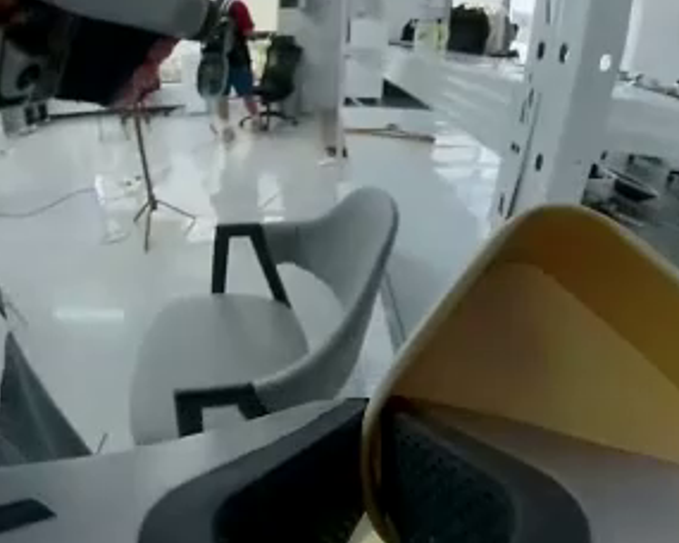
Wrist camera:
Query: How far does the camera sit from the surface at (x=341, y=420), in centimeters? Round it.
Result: 10 cm.
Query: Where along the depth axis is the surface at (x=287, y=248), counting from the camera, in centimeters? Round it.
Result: 88 cm.
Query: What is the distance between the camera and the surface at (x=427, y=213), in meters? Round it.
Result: 0.94 m.
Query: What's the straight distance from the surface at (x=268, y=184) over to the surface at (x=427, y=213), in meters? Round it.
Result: 1.87 m.
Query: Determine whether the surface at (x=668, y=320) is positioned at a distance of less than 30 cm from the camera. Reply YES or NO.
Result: YES.
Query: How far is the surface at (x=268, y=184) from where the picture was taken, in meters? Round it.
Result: 2.59 m.
